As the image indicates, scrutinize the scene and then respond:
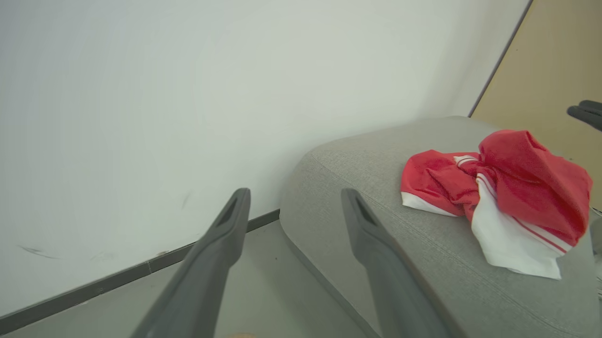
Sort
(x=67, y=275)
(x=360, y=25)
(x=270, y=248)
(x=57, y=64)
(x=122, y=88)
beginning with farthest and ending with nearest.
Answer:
(x=270, y=248) → (x=360, y=25) → (x=67, y=275) → (x=122, y=88) → (x=57, y=64)

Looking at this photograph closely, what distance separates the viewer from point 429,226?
0.344 metres

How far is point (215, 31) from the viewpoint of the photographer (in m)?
0.373

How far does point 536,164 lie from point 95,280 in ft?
2.582

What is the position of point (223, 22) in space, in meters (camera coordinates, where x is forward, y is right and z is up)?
(0.373, -0.128, 0.232)

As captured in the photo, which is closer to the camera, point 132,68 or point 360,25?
point 132,68

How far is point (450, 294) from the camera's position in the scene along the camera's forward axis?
305mm

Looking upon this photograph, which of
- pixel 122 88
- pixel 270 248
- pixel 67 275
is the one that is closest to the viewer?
pixel 122 88

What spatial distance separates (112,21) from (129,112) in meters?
0.129

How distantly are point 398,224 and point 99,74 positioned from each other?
490mm

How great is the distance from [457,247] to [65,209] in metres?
0.613

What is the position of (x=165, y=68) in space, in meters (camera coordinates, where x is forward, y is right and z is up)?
(0.356, -0.213, 0.150)

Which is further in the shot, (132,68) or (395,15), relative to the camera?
(395,15)

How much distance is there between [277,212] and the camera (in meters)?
0.748

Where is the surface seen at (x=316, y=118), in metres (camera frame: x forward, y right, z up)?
(0.630, 0.042, 0.121)

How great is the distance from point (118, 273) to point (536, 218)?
75.5 cm

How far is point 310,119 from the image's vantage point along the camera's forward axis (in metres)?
0.618

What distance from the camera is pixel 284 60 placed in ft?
1.573

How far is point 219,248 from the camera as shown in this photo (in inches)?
2.97

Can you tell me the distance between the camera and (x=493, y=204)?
1.025ft

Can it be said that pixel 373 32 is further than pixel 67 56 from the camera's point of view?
Yes

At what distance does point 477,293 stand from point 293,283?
0.413 m

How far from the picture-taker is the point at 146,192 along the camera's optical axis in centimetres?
43.9
